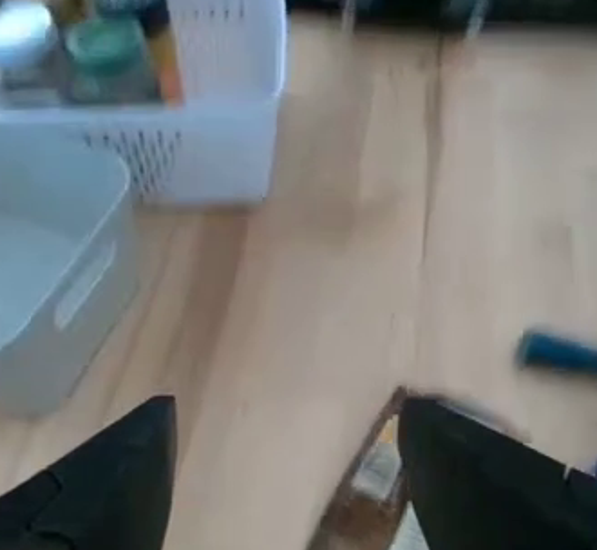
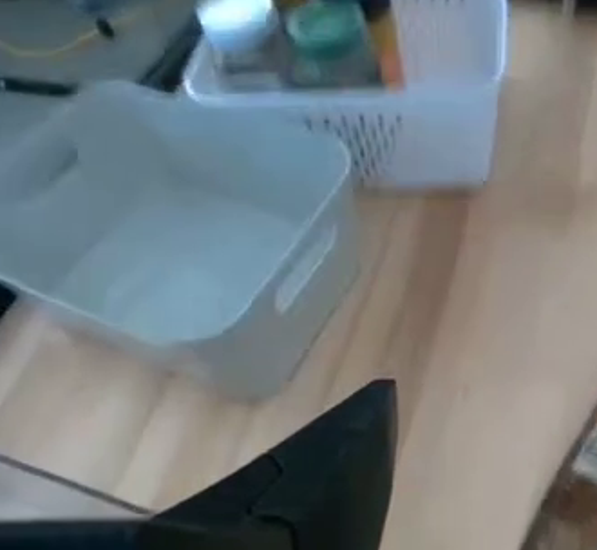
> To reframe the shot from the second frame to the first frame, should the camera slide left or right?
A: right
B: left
A
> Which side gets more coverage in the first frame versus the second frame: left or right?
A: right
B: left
A
